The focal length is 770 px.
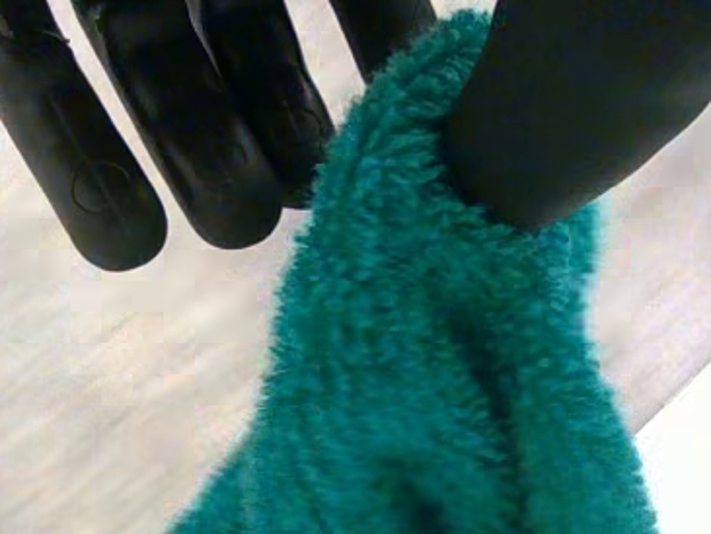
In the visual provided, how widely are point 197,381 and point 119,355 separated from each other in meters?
0.06

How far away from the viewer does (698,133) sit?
76.7 cm

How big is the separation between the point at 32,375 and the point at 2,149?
0.16 meters

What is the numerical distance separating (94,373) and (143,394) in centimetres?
3.7

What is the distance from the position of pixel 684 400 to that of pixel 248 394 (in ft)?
1.28

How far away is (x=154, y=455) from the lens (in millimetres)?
526

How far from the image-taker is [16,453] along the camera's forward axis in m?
0.49

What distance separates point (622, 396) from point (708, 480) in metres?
0.14

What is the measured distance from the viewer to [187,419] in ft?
1.77

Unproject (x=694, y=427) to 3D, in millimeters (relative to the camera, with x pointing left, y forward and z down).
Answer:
(-274, 632, 130)

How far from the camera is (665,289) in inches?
28.37

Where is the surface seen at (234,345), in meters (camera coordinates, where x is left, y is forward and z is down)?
(0.089, 0.560, 0.058)

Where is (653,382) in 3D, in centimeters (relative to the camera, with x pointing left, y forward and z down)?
(-26.7, 69.9, 10.4)

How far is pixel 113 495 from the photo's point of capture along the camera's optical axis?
1.680 ft

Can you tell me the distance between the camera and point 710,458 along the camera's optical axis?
1.889 feet

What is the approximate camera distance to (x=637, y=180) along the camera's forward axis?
728 millimetres

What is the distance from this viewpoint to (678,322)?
2.363 feet
